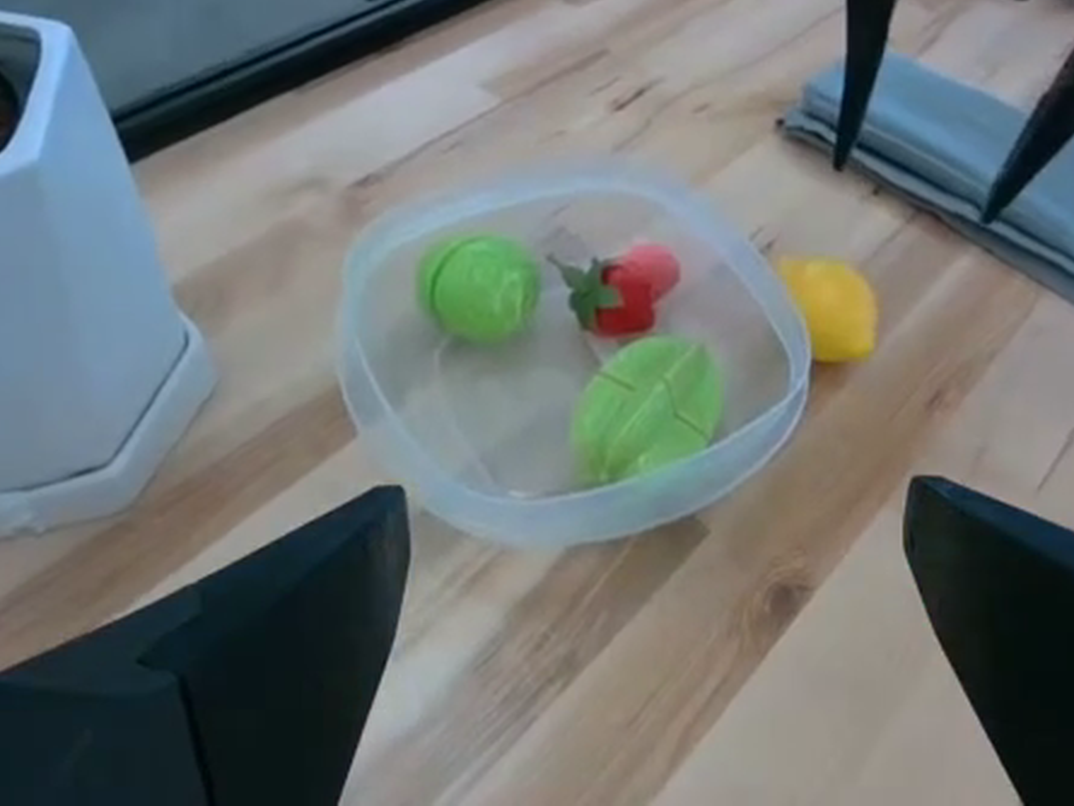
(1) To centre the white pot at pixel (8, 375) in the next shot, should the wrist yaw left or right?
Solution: Left.
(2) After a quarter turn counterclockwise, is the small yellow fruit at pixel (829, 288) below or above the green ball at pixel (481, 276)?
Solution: Above.
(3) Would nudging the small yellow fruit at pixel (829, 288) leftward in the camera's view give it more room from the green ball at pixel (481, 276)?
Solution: No.
